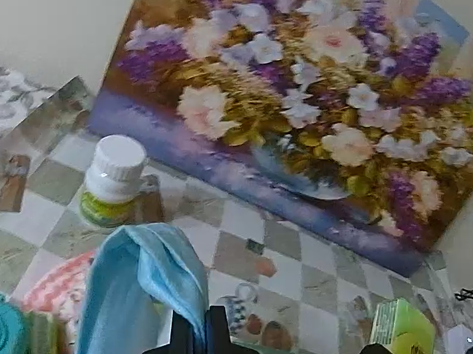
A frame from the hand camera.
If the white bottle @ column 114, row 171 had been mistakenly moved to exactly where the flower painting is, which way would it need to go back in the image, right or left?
Left
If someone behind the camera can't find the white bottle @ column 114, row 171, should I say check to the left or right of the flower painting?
Left
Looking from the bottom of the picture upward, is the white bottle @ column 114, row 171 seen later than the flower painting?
No
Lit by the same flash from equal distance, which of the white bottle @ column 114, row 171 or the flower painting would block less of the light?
The white bottle
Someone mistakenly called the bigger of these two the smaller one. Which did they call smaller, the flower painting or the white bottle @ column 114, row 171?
The flower painting
